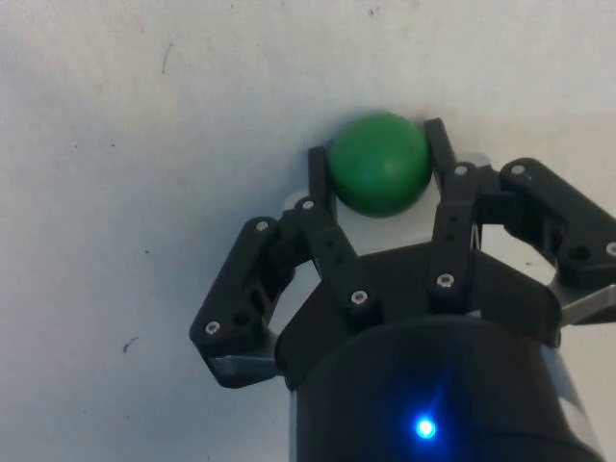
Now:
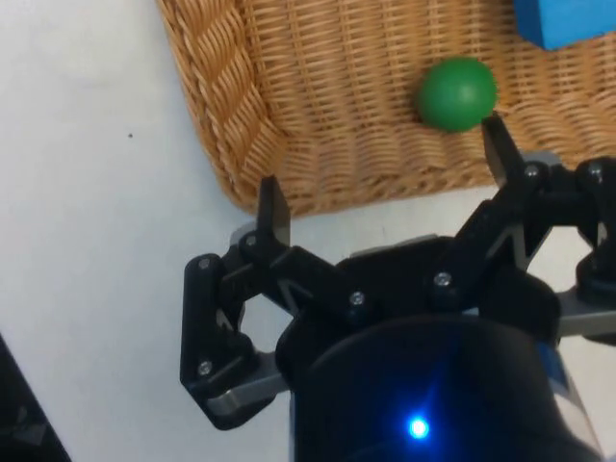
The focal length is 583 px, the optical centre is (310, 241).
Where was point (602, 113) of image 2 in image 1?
out of view
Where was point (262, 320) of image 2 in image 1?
out of view
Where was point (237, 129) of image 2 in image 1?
out of view
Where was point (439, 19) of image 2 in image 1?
out of view
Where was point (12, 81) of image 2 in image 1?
out of view
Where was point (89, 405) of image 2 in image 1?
out of view
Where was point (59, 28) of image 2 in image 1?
out of view
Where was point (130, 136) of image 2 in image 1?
out of view
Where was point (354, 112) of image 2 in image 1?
out of view
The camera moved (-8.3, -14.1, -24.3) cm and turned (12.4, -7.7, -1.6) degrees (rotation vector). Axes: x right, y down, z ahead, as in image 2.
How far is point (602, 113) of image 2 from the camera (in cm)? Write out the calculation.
Same point in image 1: out of view, so can't triangulate
Estimated depth ~ 35.5 cm
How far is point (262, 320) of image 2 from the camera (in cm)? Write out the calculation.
Same point in image 1: out of view, so can't triangulate
Estimated depth ~ 46.4 cm
